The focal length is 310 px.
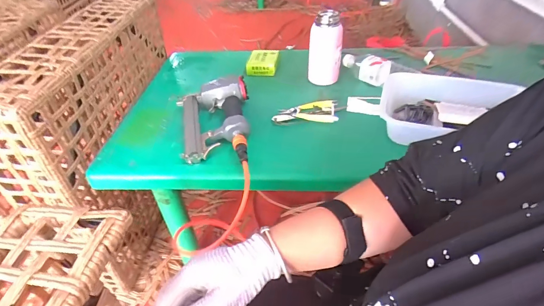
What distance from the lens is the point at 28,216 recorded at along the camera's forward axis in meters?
0.340

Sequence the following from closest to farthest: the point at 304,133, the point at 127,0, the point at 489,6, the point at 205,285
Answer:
the point at 205,285 < the point at 304,133 < the point at 127,0 < the point at 489,6

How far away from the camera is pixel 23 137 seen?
50.4 centimetres

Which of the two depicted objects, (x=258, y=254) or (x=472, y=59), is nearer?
(x=258, y=254)

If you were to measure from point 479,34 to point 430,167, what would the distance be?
3.437 feet

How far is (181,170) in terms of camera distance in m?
0.609

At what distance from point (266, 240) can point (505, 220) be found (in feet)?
0.699

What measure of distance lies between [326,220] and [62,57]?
59.4 centimetres

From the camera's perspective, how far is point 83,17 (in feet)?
2.558

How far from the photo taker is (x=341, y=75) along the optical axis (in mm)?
791

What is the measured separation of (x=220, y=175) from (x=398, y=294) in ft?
1.390

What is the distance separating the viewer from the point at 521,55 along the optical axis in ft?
2.616

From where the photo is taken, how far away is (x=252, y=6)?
2109mm

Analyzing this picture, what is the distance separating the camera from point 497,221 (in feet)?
0.660

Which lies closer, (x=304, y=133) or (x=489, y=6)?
(x=304, y=133)

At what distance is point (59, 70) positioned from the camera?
574 mm

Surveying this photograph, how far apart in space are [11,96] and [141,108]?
267 mm

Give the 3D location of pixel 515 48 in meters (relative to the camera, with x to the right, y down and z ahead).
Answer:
(0.634, -0.272, 0.815)

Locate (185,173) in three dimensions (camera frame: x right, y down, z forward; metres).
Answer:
(-0.167, 0.040, 0.604)

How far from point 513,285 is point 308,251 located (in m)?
0.194

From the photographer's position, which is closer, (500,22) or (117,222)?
(117,222)

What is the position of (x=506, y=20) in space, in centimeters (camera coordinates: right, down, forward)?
(78.5, -44.2, 104.8)

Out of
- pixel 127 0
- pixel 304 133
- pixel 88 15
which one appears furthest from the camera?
pixel 127 0
